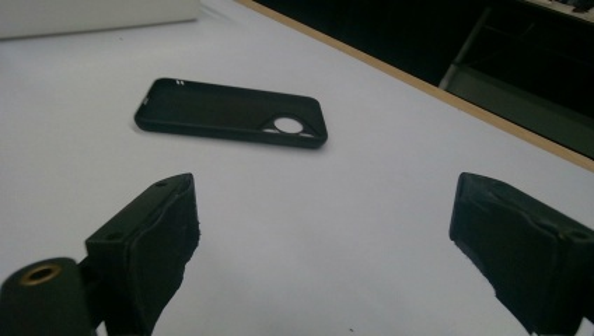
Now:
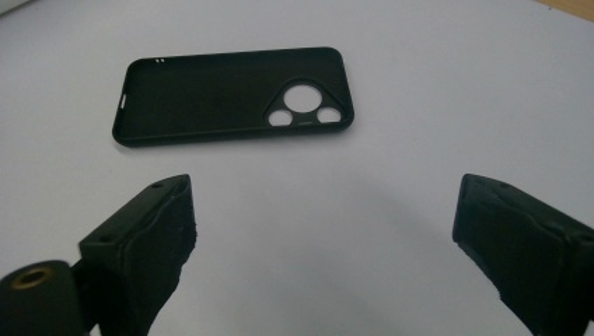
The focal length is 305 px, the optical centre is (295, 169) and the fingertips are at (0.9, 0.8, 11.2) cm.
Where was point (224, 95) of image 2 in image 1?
[228, 111]
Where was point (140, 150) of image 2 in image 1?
[153, 133]
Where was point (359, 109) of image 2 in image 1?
[331, 137]
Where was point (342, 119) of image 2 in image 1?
[318, 141]
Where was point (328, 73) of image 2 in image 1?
[309, 114]
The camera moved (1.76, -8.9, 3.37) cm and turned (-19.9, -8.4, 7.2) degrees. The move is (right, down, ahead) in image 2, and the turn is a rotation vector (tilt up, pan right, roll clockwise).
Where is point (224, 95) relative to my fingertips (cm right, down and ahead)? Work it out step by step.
In image 1: (228, 111)
Lens distortion: small
With the camera's turn undone = (228, 111) rotated by (19.9, 8.4, -7.2) degrees = (254, -1)
Disparity in y = -1 − 95 = -96 px
Pixels from centre = -1 − 169 = -170 px
Depth = (focal length × move down − pixels from centre × move ahead) ÷ disparity = (305 × (-8.9) − (-170) × 3.37) ÷ (-96) = (-2714.5 − (-572.9)) ÷ (-96) = -2141.6 ÷ (-96) = 22.3 cm
Right of the camera = (x − centre x) × depth ÷ focal length = (224 − 295) × 22.3 ÷ 305 = -5.2 cm
Down from the camera = (y − centre y) × depth ÷ focal length = (95 − 169) × 22.3 ÷ 305 = -5.4 cm
Offset = (right, down, depth) − fingertips = (-5.2, -5.4, 22.3) − (0.9, 0.8, 11.2) = (-6.1, -6.2, 11.1) cm
Would closing now pinch that exact spot? no
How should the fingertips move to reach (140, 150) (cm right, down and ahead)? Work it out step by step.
In image 1: (153, 133)
Lens distortion: small
With the camera's turn undone = (153, 133) rotated by (19.9, 8.4, -7.2) degrees = (184, 39)
Disparity in y = 39 − 150 = -111 px
Pixels from centre = 39 − 169 = -130 px
Depth = (focal length × move down − pixels from centre × move ahead) ÷ disparity = (305 × (-8.9) − (-130) × 3.37) ÷ (-111) = (-2714.5 − (-438.1)) ÷ (-111) = -2276.4 ÷ (-111) = 20.5 cm
Right of the camera = (x − centre x) × depth ÷ focal length = (140 − 295) × 20.5 ÷ 305 = -10.4 cm
Down from the camera = (y − centre y) × depth ÷ focal length = (150 − 169) × 20.5 ÷ 305 = -1.3 cm
Offset = (right, down, depth) − fingertips = (-10.4, -1.3, 20.5) − (0.9, 0.8, 11.2) = (-11.3, -2.1, 9.3) cm
Would closing now pinch that exact spot? no
